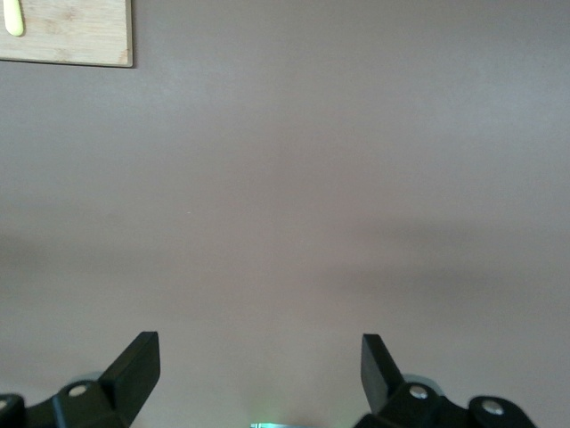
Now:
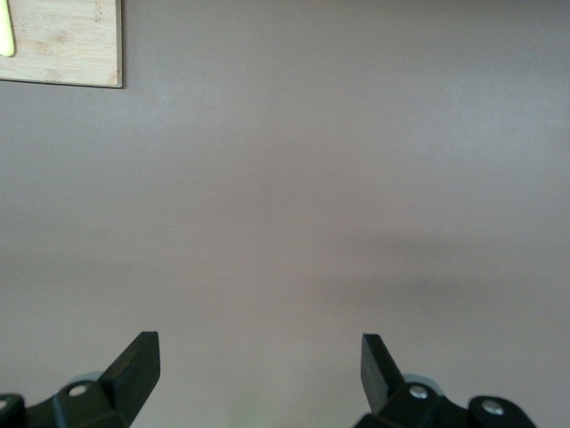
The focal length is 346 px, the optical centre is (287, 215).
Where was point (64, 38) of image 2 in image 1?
[73, 16]
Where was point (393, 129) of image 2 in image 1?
[414, 108]
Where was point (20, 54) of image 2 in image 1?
[29, 33]
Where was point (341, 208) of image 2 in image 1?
[359, 191]
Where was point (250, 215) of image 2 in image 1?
[265, 198]
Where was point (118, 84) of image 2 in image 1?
[129, 63]
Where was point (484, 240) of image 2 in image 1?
[510, 225]
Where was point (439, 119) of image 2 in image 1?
[464, 96]
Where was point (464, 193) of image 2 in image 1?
[489, 176]
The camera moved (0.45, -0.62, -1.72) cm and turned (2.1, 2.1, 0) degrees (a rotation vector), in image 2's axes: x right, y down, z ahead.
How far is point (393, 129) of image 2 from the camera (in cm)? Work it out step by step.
Match in image 1: (414, 108)
Lens distortion: small
With the camera's turn undone = (414, 108) rotated by (-2.1, -2.1, 0) degrees = (399, 123)
Shift in x = 399 − 393 = 6 px, too small to triangulate
Estimated depth ≈ 55.0 cm
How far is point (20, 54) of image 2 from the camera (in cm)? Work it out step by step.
Match in image 1: (29, 33)
Lens distortion: small
With the camera's turn undone = (29, 33) rotated by (-2.1, -2.1, 0) degrees = (14, 44)
Shift in y = 44 − 54 = -10 px
Pixels from centre = 44 − 215 = -171 px
Depth = (focal length × move down − pixels from centre × move ahead) / shift = (346 × (-0.62) − (-171) × (-1.72)) / (-10) = (-214.52 − 294.12) / (-10) = -508.64 / (-10) = 50.9 cm
